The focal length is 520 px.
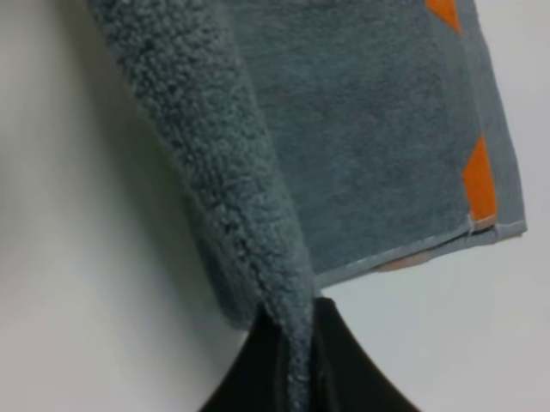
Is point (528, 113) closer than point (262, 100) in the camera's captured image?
No

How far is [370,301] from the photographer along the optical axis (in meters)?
0.289

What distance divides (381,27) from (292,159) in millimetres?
89

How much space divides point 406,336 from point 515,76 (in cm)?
16.8

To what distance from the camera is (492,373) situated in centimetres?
31.0

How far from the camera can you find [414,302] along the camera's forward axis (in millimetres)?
297

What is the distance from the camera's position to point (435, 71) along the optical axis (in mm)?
294

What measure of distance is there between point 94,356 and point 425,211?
187mm

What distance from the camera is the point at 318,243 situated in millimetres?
271

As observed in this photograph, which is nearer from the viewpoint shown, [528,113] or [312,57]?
[312,57]

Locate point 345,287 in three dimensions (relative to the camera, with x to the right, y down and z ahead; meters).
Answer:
(0.037, 0.044, 0.285)

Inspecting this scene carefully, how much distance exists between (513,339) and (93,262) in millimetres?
242

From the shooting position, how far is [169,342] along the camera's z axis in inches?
10.31

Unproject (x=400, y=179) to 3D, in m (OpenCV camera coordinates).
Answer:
(0.067, -0.015, 0.286)

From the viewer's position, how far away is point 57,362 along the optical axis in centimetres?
24.9

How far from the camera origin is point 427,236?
292 mm

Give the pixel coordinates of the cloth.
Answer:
[259,215]

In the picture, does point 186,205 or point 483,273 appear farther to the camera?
point 483,273
